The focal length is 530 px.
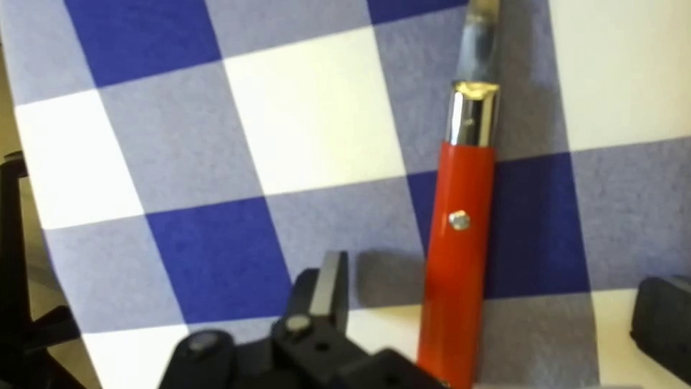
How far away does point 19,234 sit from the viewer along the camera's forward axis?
1.067m

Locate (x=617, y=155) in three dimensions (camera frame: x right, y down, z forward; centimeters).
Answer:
(7.1, -1.0, 13.2)

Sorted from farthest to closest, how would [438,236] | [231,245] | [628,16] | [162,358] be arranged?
[162,358] → [231,245] → [438,236] → [628,16]

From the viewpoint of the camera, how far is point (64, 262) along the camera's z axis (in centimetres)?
19.4

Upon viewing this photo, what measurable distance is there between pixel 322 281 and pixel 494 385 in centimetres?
7.1

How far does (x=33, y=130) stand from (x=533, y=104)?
15.6 cm

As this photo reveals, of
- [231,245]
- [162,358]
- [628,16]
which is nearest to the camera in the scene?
[628,16]

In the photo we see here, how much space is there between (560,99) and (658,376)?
0.088m

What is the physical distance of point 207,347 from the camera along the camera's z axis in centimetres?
10.4

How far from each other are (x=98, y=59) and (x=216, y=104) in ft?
0.126

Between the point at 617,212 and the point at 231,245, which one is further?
the point at 231,245

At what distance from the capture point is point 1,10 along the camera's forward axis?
168 millimetres

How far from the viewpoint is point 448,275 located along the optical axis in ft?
0.474

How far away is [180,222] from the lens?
17.6 centimetres

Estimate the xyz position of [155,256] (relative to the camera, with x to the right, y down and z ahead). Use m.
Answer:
(-0.064, 0.021, 0.183)

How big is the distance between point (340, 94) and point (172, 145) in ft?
0.187

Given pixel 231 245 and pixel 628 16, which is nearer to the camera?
pixel 628 16

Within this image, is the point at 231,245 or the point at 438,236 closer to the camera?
the point at 438,236

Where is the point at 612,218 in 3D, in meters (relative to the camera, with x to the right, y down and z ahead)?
(0.073, 0.007, 0.137)

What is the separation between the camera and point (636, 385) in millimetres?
150

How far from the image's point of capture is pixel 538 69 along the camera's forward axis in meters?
0.131

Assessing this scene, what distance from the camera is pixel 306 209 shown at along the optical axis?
0.533 ft

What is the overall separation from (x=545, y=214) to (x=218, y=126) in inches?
3.88
